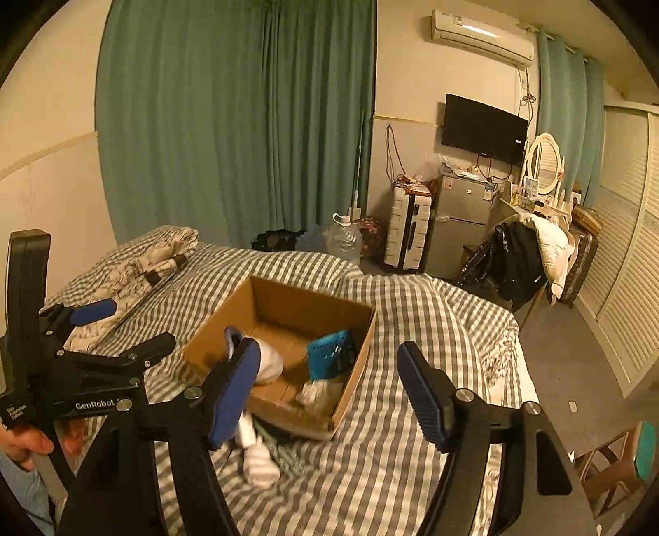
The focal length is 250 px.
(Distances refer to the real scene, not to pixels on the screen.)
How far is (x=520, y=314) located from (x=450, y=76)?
6.097 ft

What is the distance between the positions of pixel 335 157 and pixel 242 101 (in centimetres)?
92.1

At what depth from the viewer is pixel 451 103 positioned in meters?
1.41

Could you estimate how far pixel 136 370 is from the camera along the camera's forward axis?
0.415 ft

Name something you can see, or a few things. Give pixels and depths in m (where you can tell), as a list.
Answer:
- air conditioner [482,35]
- long green curtain [231,123]: 1.435 m
- grey checked cover [412,313]: 0.405 m
- large clear water jug [341,239]
- white suitcase [408,231]: 1.687 m
- small grey fridge [461,222]: 1.587 m

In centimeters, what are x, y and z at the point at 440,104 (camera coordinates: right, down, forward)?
(86.3, -132.9, 149.0)

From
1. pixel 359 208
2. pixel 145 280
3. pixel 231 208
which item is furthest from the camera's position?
pixel 359 208

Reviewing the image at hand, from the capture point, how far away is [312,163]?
6.694ft

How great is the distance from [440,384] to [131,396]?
0.16m

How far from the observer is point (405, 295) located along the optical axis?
432mm

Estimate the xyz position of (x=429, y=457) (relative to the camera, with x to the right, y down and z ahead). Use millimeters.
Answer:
(118, 214, 226)

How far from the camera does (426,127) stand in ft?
5.35

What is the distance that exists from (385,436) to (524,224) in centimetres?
109.0

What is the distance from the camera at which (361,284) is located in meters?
0.49

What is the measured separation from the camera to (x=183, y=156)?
110.8cm

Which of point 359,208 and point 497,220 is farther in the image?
point 359,208

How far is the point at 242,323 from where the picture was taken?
418 millimetres

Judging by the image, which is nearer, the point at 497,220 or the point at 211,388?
the point at 211,388
